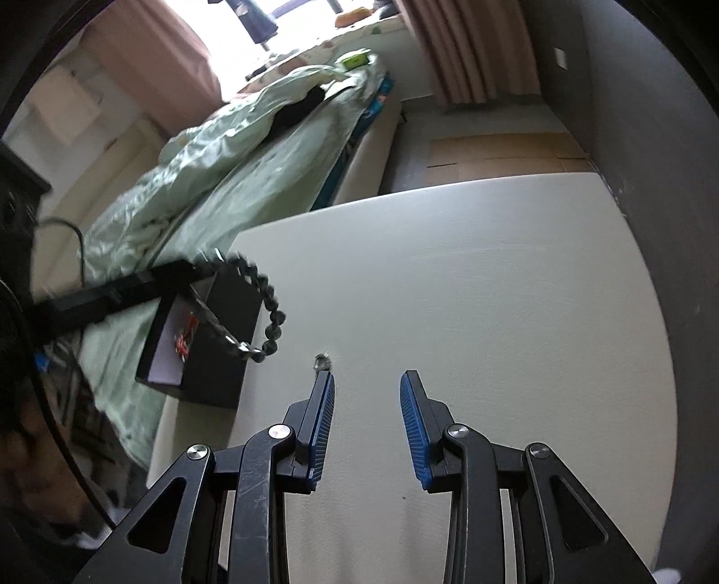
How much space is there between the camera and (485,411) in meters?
0.127

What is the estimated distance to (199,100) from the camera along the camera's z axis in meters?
1.215

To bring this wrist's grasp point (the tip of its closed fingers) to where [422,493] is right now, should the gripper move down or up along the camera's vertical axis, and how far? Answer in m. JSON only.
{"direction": "down", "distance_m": 0.059}

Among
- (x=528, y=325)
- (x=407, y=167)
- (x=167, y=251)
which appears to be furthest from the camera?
(x=407, y=167)

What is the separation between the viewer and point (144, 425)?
24.4cm

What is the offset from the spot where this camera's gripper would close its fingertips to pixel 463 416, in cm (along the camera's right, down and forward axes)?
(5.1, 1.9, 0.2)

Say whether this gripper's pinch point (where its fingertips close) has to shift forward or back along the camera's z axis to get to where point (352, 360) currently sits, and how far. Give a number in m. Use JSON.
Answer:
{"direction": "forward", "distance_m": 0.048}

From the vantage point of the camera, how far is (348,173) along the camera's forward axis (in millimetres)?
667

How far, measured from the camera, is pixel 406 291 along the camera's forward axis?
18.8 cm

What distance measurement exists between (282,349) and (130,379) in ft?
1.113

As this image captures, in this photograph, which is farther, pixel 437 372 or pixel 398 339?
pixel 398 339

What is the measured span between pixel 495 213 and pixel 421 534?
0.217 meters

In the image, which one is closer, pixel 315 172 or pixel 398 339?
pixel 398 339

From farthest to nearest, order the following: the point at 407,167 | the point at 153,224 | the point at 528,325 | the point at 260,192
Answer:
the point at 407,167, the point at 153,224, the point at 260,192, the point at 528,325

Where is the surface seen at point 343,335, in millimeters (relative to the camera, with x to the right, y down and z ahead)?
(-13, 18, 191)

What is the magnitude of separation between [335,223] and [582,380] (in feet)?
0.794

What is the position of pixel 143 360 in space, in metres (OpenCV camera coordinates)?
(-0.213, 0.049, 0.203)

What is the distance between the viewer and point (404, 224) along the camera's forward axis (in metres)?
0.221

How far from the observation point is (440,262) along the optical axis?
0.187 meters

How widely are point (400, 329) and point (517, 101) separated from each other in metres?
1.615

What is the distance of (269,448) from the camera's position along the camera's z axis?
0.212 ft

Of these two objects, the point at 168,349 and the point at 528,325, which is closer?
the point at 528,325

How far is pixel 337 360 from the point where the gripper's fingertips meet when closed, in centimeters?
5.7

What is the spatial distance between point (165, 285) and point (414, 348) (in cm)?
13.8

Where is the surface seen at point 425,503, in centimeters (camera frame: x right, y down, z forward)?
(3.2, 9.9, 11.4)

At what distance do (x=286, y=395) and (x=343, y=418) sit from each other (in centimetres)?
5.1

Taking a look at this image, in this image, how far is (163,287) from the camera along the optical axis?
3.65 inches
